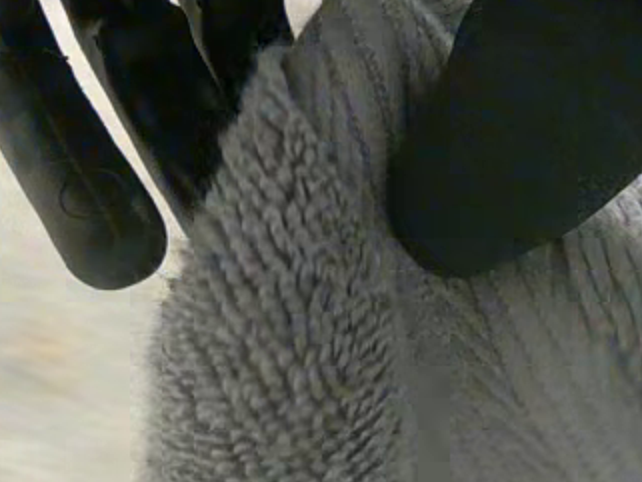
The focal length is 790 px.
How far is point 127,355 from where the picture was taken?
551 millimetres

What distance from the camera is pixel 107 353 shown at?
0.548 metres

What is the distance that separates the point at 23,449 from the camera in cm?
52.7

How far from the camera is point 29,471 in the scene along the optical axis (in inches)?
20.65

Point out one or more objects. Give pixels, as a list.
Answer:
- towel (483, 473)

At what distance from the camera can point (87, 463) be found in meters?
0.532

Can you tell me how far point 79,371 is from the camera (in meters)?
0.543

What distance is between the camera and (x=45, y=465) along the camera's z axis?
52.7cm
